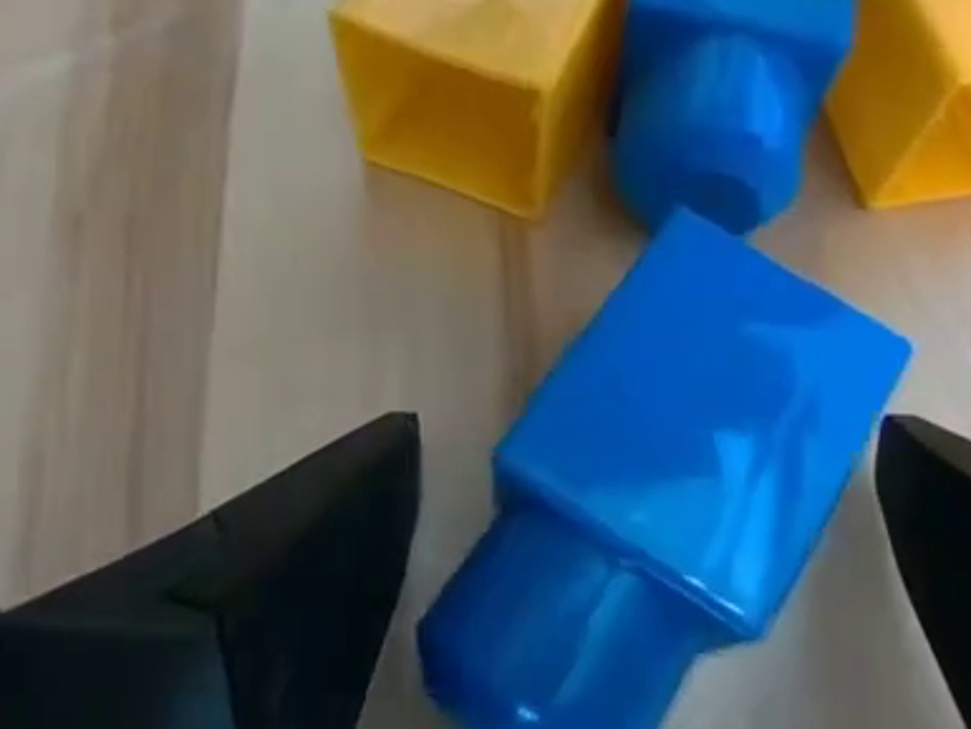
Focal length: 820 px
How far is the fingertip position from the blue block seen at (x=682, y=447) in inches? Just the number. 1.3
